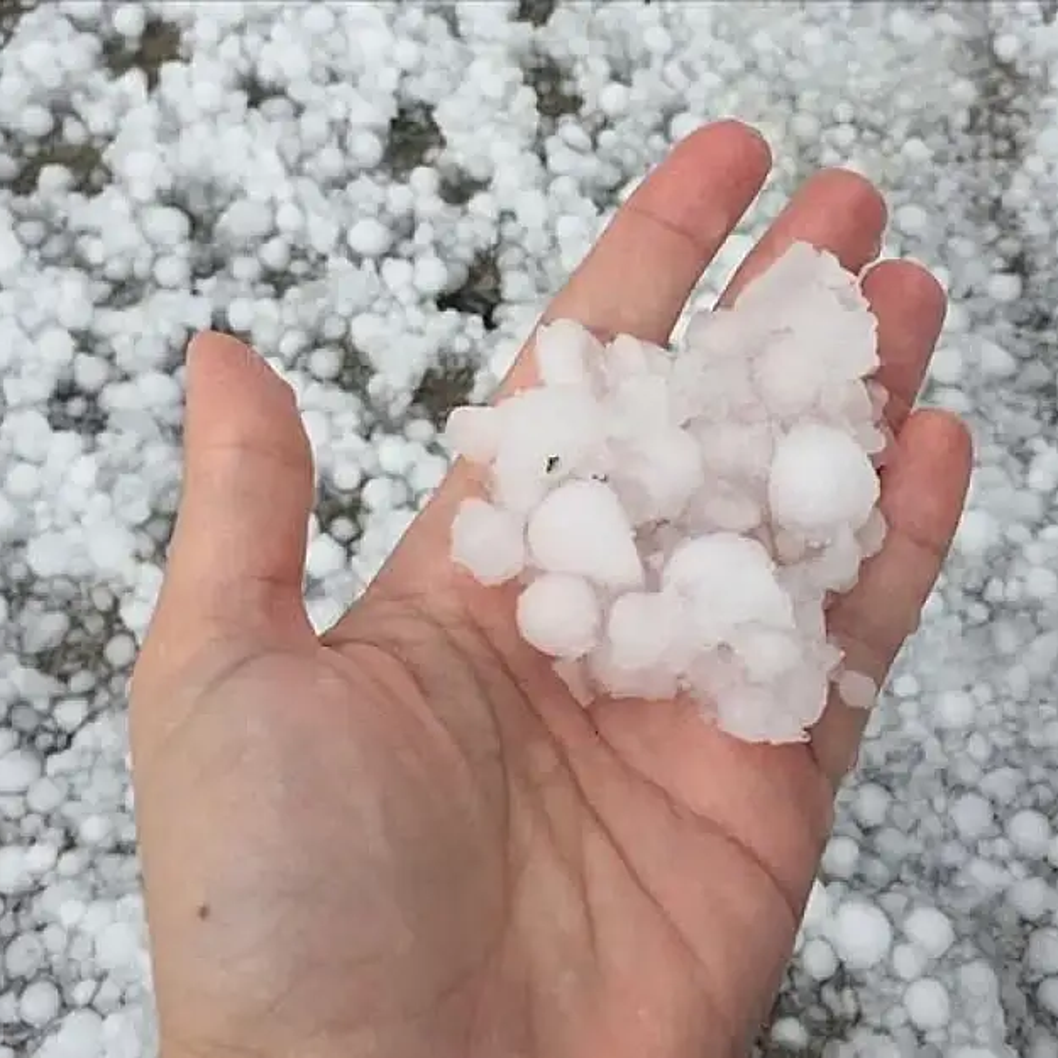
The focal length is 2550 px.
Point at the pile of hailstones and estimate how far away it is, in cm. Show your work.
Location: (691, 500)
Edges: (571, 688), (838, 263)
Size in pixels = √((838 - 571)² + (688 - 263)²) = 502 px
Physical size ≈ 7.8 cm
Distance from the camera = focal length × physical size / size in pixels = 2550 × 7.8 / 502 = 39.6 cm
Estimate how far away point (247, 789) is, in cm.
35.0
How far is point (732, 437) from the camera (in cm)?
40.6
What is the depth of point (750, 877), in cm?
38.6
